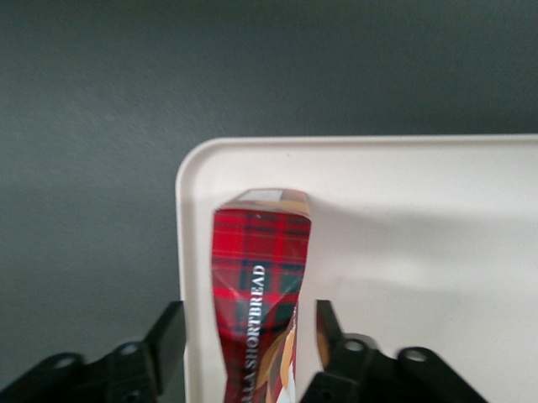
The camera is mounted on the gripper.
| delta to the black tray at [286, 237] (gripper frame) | not in frame |
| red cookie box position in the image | [258, 277] |
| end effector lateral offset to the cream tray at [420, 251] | right 11.6 cm |
